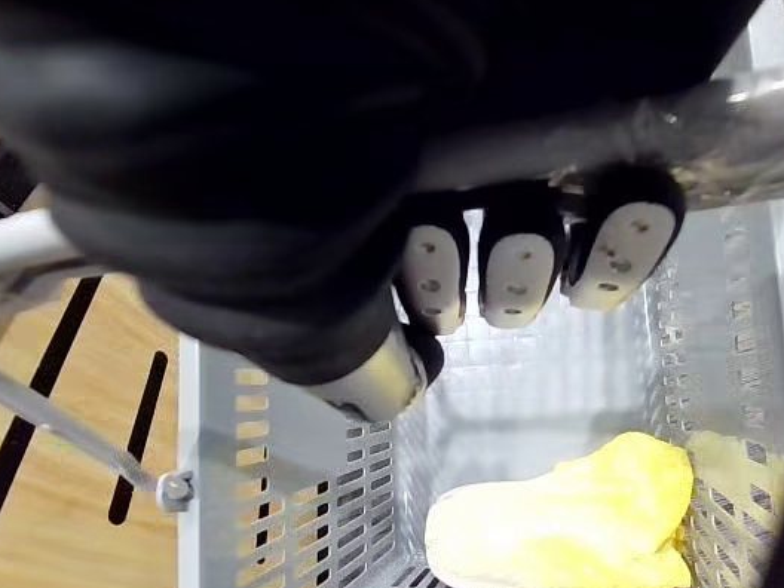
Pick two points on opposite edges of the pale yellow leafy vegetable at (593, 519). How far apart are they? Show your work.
Physical span ≈ 15.0 cm
Endpoints: (447, 491), (680, 537)
Span in the image = sqrt((680 - 447)^2 + (537 - 491)^2) = 237 px
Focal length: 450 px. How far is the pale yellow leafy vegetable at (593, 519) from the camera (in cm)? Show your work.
Distance = focal length * physical span / span in the image = 450 * 15.0 / 237 = 28.5 cm
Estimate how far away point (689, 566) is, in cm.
23.6
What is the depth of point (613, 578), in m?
0.25
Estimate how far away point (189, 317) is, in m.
0.06
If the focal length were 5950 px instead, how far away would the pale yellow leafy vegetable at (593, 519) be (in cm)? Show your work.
Distance = focal length * physical span / span in the image = 5950 * 15.0 / 237 = 376.6 cm
